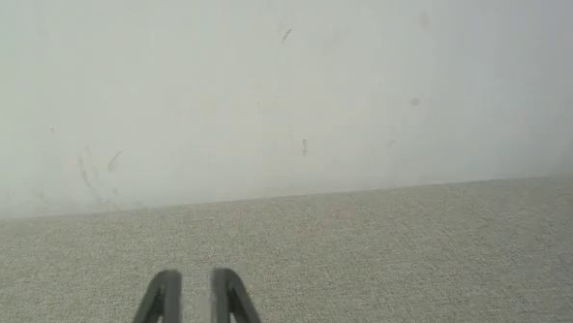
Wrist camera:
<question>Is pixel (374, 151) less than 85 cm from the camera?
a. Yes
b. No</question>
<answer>a. Yes</answer>
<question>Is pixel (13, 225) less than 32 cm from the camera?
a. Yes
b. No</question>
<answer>b. No</answer>
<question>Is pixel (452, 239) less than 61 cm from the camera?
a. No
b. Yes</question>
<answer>b. Yes</answer>
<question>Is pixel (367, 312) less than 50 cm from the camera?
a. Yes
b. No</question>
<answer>a. Yes</answer>
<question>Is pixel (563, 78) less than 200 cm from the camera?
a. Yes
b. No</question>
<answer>a. Yes</answer>
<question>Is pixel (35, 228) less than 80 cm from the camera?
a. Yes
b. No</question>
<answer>a. Yes</answer>
